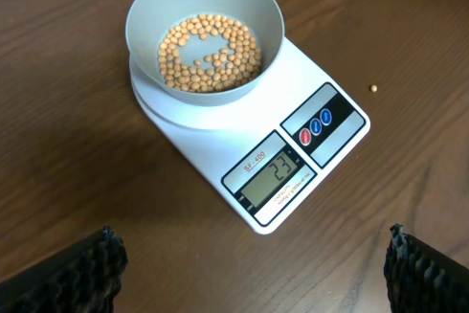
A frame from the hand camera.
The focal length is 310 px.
Measured sideways from the fingers, the position of the scale located at <227, 136> is 1.0 in left.
Along the gripper's pointing direction, the scale located at <227, 136> lies ahead of the fingertips by 6.9 in.
